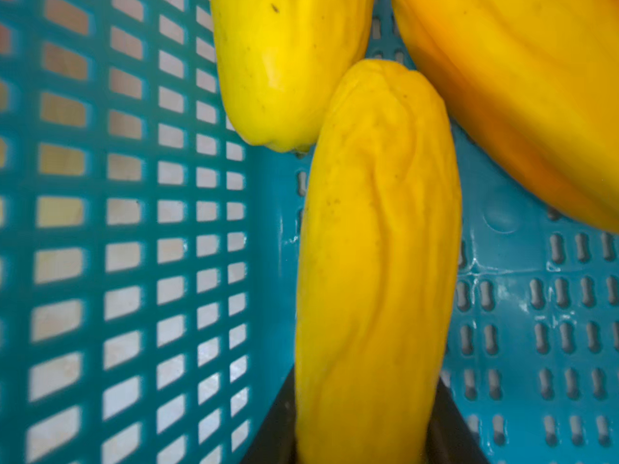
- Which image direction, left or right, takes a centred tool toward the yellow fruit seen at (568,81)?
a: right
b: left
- a
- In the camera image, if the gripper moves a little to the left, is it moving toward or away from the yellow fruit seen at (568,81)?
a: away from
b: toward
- a
